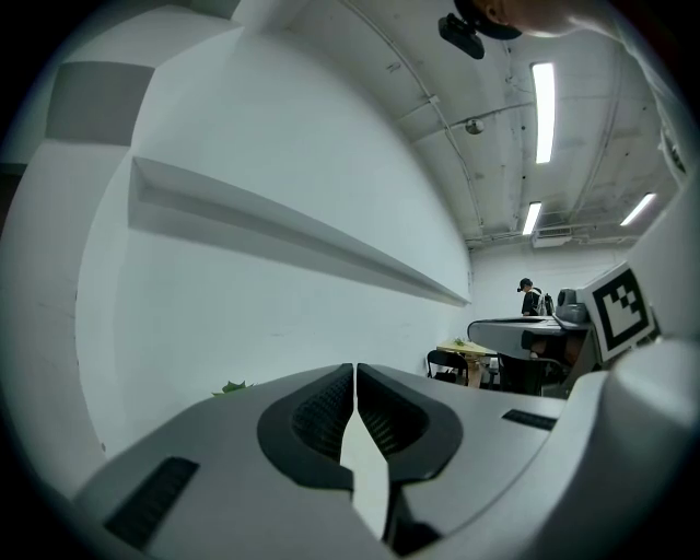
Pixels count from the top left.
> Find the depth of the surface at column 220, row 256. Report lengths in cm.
About 48.5 cm.
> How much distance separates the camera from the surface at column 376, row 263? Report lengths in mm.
About 1127 mm.
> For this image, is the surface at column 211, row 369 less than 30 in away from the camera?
Yep.
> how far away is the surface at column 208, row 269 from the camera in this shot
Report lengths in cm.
About 45.4 cm.
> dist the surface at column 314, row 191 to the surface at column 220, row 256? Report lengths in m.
About 0.421 m.
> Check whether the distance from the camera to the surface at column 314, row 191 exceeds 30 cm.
Yep.
